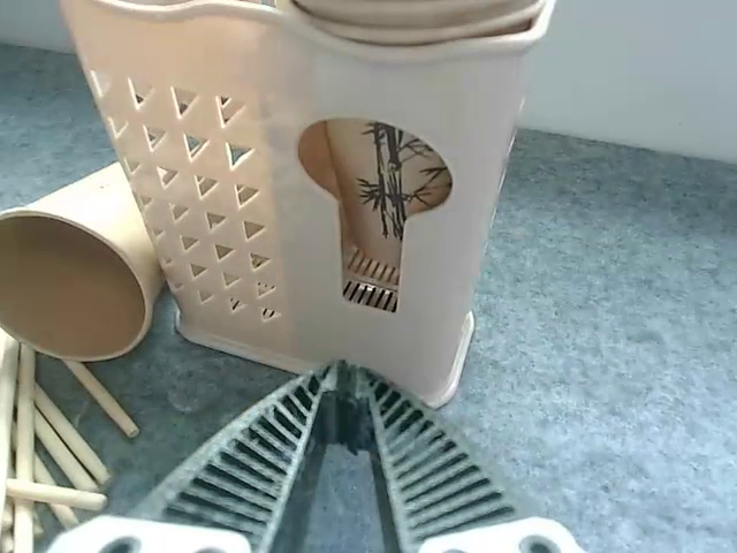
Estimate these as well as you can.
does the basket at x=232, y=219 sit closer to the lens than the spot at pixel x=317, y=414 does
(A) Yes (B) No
B
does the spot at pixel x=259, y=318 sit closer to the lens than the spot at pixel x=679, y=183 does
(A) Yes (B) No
A
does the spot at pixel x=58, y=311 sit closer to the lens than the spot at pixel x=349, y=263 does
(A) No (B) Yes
A
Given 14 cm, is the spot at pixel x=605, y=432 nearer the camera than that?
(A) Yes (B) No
B
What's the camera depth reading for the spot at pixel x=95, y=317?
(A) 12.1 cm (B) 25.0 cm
B
